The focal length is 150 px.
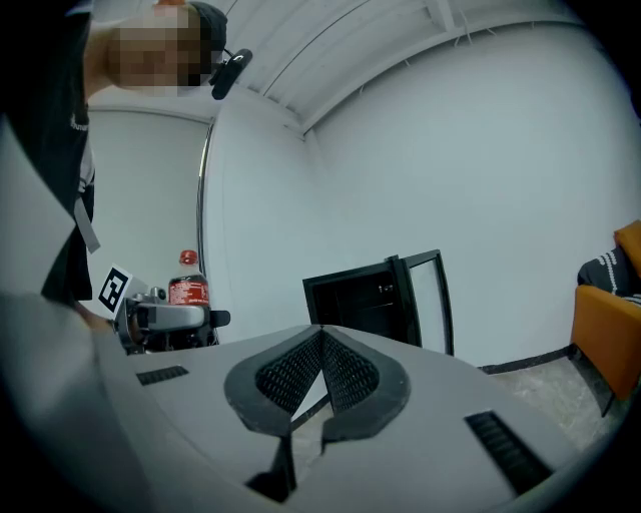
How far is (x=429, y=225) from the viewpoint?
37.04 inches

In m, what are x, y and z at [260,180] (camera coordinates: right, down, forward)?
(-0.472, -0.576, 1.062)

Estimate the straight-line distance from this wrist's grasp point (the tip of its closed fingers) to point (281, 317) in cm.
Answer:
92.9

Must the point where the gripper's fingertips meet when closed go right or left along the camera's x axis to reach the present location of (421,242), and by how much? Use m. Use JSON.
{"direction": "right", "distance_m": 0.732}

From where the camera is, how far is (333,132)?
1.406 metres

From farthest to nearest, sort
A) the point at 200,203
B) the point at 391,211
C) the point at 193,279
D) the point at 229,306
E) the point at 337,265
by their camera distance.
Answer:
the point at 337,265 > the point at 391,211 > the point at 200,203 > the point at 229,306 > the point at 193,279

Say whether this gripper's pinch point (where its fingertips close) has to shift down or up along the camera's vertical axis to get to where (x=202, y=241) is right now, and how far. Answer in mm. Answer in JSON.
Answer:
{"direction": "up", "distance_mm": 135}

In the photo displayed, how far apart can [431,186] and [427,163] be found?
18.8 cm

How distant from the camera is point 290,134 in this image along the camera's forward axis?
146.0 centimetres

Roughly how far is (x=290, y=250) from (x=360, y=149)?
1139mm

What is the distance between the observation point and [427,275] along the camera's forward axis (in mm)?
578

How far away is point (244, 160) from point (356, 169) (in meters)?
0.961

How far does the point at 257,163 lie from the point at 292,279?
972 mm

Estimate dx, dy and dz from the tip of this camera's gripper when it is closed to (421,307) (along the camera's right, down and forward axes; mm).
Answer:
(381, 144, 386)

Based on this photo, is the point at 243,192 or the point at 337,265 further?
the point at 337,265

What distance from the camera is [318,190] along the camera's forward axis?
1.507m

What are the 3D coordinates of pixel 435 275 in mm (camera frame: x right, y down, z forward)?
(562, 101, 643)

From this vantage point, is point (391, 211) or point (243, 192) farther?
point (391, 211)

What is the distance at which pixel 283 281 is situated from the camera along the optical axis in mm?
1008

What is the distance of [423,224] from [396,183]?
391mm

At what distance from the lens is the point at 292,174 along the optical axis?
4.338 ft

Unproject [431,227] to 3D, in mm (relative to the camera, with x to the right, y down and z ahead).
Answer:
(781, -192, 933)

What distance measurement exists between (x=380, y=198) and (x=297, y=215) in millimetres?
700

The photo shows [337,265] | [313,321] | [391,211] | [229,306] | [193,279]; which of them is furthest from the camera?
[337,265]

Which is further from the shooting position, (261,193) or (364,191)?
(364,191)

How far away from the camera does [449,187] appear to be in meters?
0.818

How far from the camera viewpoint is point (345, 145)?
1331 millimetres
